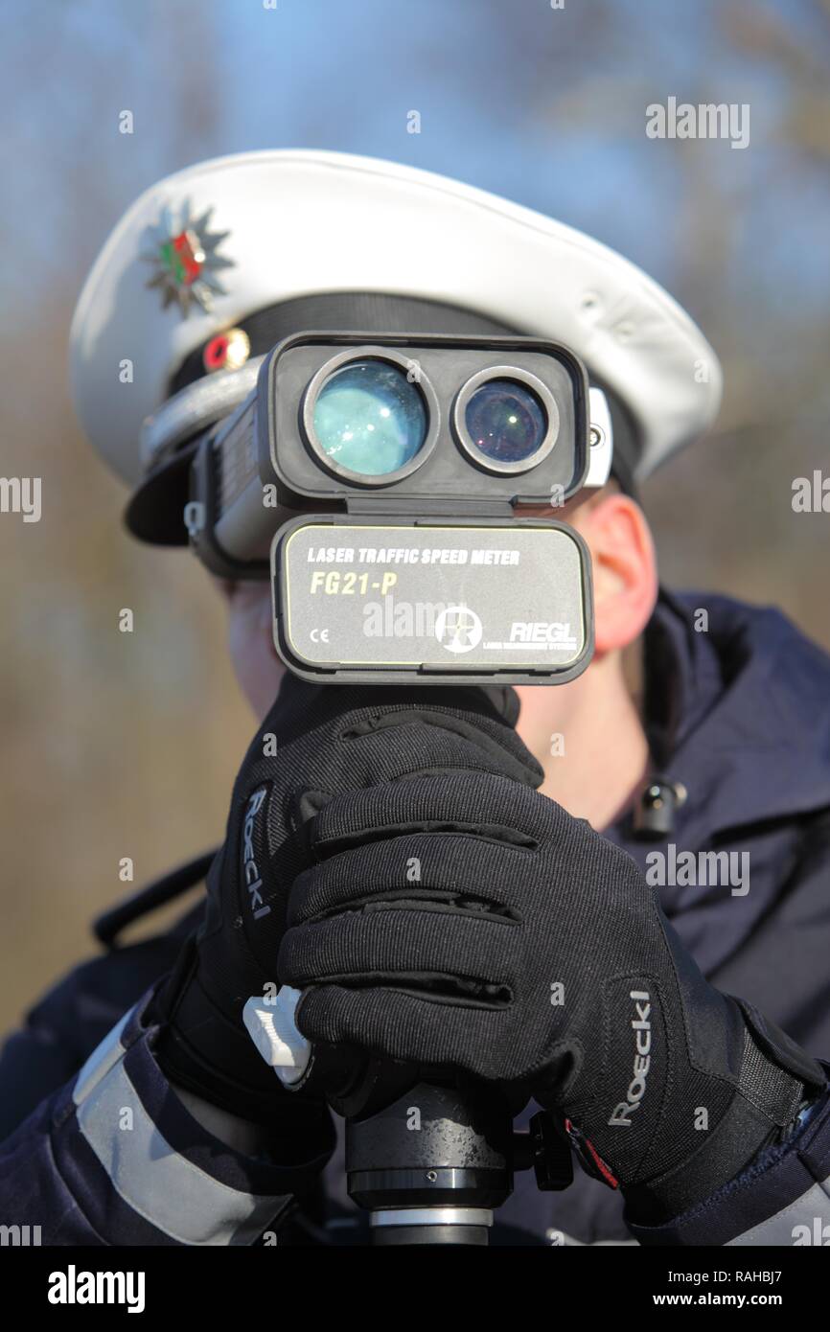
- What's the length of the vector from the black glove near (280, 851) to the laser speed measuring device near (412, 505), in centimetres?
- Estimated: 13.8 centimetres.
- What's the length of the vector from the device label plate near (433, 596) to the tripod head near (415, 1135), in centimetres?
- Estimated: 19.4 centimetres.
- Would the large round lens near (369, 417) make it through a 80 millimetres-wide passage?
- yes
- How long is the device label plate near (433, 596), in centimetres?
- About 11.2 centimetres.
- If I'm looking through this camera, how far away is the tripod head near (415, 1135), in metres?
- About 0.803 metres from the camera.
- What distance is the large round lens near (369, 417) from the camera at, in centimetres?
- Roughly 84.8 centimetres.
